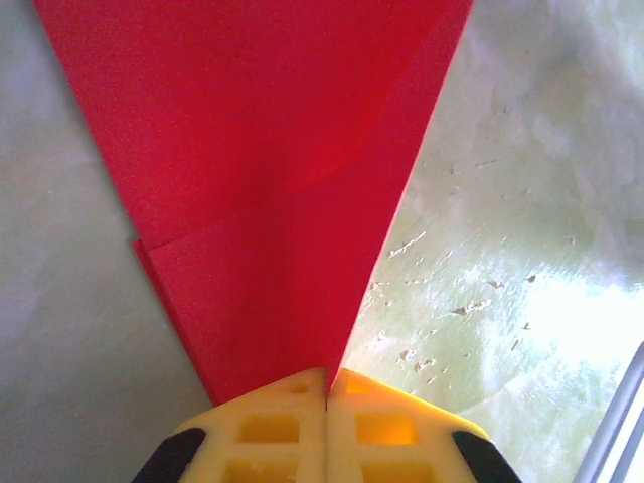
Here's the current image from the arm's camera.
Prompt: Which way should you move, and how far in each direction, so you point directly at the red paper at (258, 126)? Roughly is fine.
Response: Left 0.02 m, up 0.05 m

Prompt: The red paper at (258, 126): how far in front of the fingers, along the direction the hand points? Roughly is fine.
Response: 0.03 m

